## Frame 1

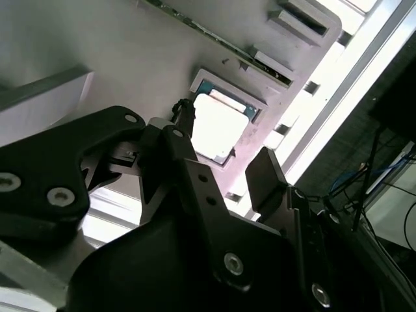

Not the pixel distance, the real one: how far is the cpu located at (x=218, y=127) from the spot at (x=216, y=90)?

27 mm

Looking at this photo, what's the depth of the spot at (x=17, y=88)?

127 mm

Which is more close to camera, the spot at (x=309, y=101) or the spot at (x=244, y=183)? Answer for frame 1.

the spot at (x=309, y=101)

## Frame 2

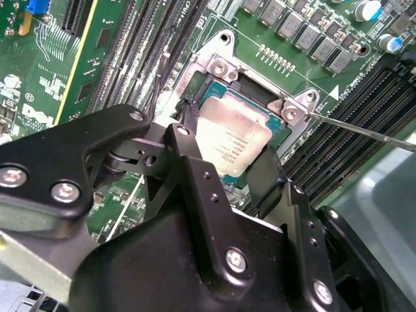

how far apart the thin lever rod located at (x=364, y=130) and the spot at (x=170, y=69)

98 mm

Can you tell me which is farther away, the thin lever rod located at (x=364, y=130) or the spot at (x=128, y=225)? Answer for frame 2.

the spot at (x=128, y=225)

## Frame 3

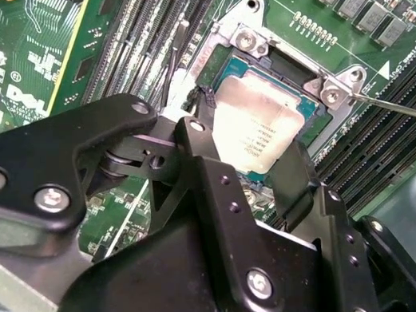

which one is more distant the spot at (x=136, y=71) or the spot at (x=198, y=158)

the spot at (x=136, y=71)

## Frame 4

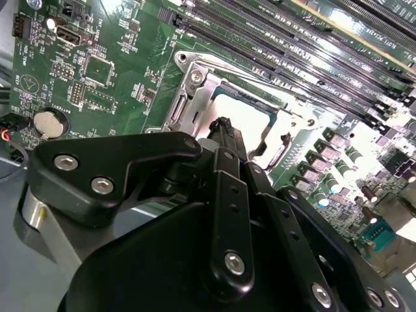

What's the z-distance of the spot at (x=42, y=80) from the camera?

167 mm

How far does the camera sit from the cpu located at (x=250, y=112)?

164 mm

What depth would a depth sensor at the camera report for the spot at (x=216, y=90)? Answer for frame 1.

182 mm

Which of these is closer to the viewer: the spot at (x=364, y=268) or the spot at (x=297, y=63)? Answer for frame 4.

the spot at (x=364, y=268)

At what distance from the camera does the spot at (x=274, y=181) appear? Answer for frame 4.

200 mm

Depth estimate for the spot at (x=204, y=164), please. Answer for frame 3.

91 mm

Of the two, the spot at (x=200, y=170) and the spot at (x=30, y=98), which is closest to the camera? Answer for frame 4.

the spot at (x=200, y=170)

